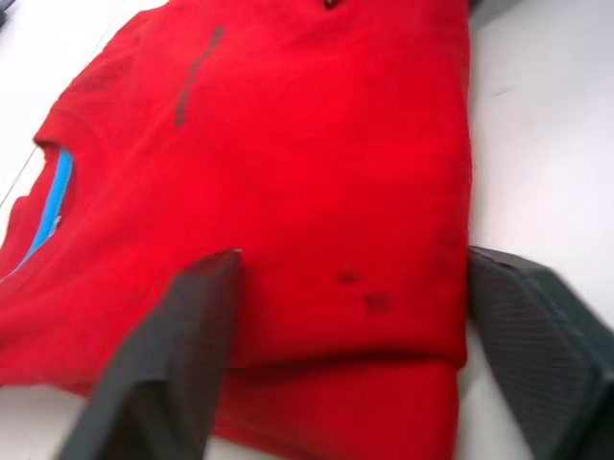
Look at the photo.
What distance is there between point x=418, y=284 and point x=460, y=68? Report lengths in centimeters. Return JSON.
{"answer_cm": 7.3}
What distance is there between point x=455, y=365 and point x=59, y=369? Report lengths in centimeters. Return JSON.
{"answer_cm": 11.2}
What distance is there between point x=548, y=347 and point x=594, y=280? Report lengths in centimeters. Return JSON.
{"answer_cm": 3.2}
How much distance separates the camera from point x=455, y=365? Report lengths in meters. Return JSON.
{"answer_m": 0.082}
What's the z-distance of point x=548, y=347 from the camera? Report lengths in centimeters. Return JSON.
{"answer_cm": 6.5}
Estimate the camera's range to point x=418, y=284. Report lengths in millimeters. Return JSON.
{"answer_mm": 85}
